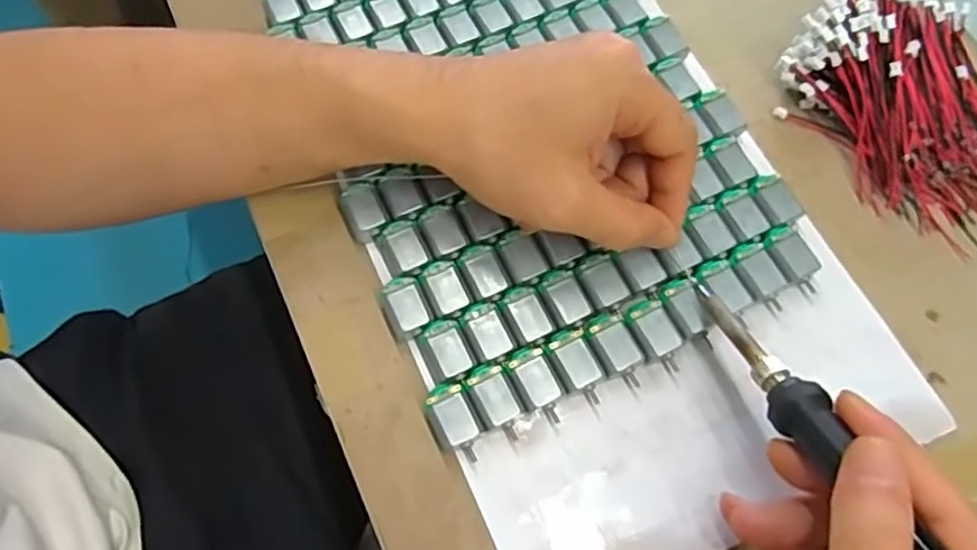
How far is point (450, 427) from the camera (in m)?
0.288
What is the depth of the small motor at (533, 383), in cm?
30.3
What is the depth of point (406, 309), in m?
0.310
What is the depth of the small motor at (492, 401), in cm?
30.0
